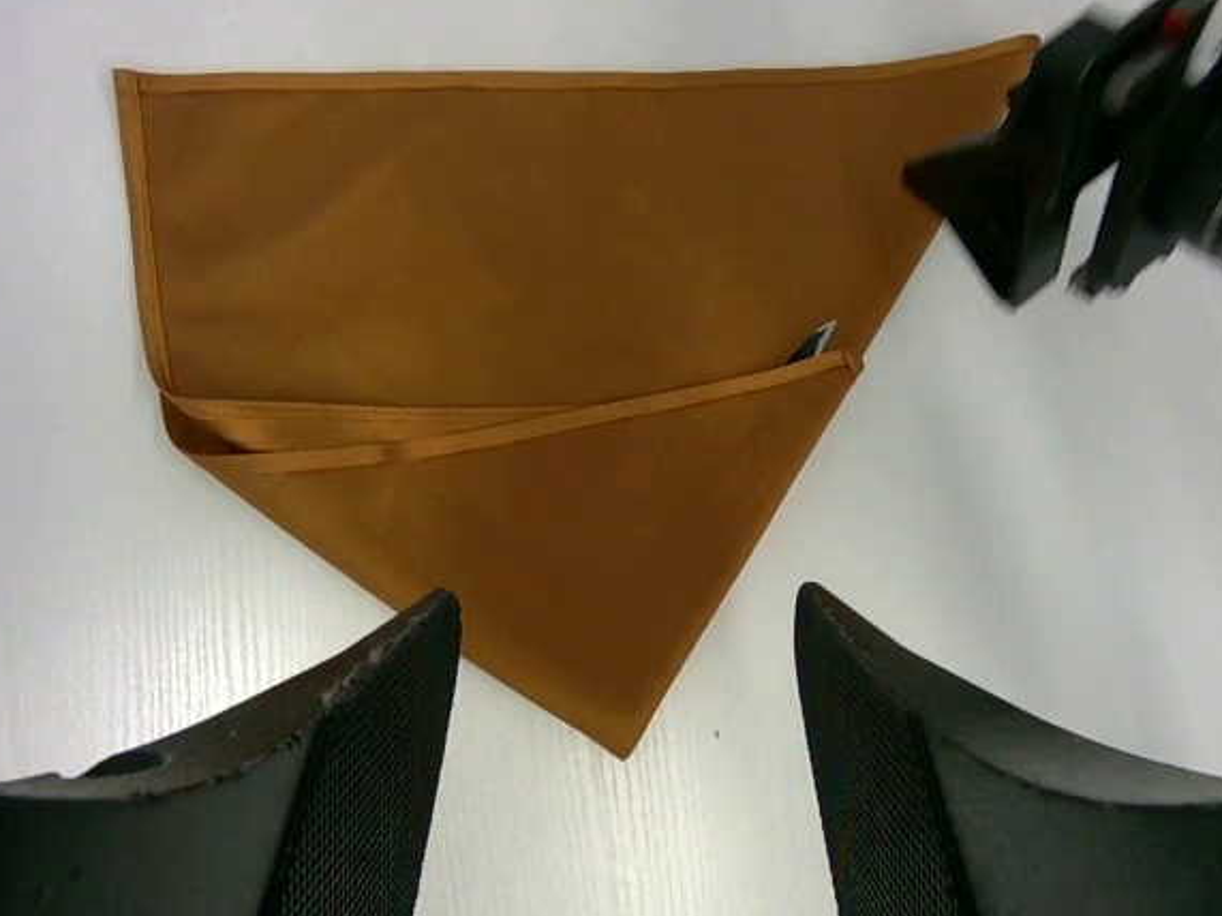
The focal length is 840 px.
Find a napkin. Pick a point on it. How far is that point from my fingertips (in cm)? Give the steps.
Where the fingertips would meet: pixel (618, 597), depth ~ 14.9 cm
Napkin: pixel (531, 253), depth ~ 38.9 cm
Ahead = object depth - fingertip depth = 38.9 - 14.9 = 24.0 cm
Right of the fingertips ~ -4.3 cm
Down from the fingertips ~ -12.9 cm
Straight-line distance = sqrt(ahead**2 + right**2 + down**2) = sqrt(24.0**2 + (-4.3)**2 + (-12.9)**2) = 27.6 cm
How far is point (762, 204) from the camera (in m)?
0.43
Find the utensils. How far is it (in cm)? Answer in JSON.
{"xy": [814, 343], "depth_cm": 42.7}
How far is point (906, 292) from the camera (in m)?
0.45
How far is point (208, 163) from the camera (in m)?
0.35
